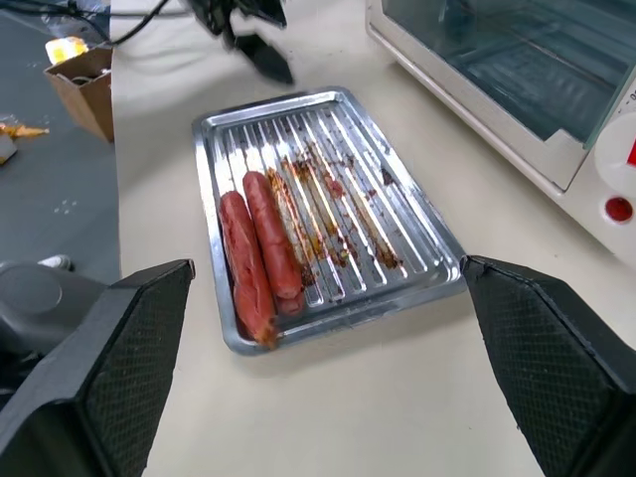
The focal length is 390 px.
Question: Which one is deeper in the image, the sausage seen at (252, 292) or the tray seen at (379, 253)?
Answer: the tray

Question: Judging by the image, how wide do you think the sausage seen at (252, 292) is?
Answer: 2 cm

